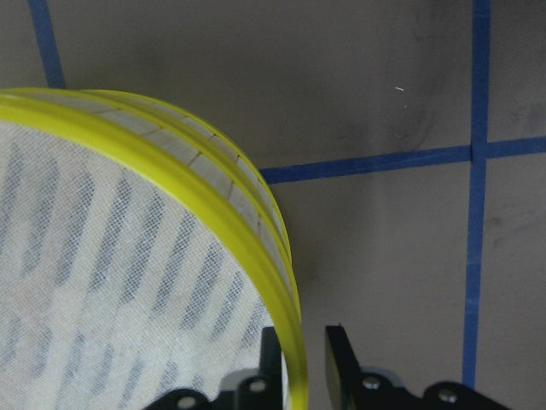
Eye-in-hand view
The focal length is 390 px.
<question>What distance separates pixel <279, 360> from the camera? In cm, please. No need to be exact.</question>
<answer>~13 centimeters.</answer>
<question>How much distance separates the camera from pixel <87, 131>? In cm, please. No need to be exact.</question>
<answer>~11 centimeters.</answer>
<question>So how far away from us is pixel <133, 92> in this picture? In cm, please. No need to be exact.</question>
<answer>~22 centimeters.</answer>
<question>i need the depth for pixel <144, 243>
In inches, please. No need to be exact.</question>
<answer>~6 inches.</answer>
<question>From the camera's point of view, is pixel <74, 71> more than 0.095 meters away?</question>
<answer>Yep.</answer>
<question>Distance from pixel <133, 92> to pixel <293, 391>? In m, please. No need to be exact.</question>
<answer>~0.18 meters.</answer>
